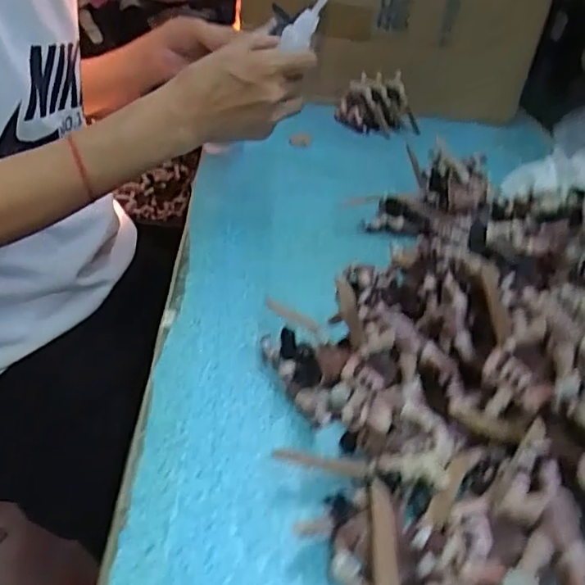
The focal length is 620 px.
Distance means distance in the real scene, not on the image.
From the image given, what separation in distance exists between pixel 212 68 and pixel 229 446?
27.2 centimetres

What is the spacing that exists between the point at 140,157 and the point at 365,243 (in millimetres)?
188

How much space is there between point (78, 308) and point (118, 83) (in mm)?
266

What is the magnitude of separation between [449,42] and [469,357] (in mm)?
503

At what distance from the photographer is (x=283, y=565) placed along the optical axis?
0.262 meters

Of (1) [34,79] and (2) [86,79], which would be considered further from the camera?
(2) [86,79]

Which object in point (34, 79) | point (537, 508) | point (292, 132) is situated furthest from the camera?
point (292, 132)

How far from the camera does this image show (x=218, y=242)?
1.584 ft

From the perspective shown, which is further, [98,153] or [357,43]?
[357,43]

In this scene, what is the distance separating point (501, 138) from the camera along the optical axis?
0.758 metres

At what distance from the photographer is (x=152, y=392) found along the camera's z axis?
1.107ft

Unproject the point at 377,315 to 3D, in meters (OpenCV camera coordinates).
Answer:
(0.046, 0.013, 0.335)

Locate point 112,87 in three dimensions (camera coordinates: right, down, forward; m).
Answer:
(-0.205, -0.234, 0.707)

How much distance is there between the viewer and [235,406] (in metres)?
0.331

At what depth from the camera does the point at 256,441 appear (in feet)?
1.031

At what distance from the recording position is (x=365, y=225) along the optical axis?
1.668 ft

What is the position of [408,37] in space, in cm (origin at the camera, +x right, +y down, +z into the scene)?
(13.1, -28.9, 70.2)

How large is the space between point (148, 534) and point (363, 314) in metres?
0.150

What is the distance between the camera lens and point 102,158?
439 millimetres

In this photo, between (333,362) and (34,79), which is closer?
(333,362)

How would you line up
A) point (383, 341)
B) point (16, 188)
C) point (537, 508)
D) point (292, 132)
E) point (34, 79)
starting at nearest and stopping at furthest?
1. point (537, 508)
2. point (383, 341)
3. point (16, 188)
4. point (34, 79)
5. point (292, 132)

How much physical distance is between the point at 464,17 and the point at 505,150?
16.0 cm

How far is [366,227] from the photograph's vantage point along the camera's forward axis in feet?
1.668
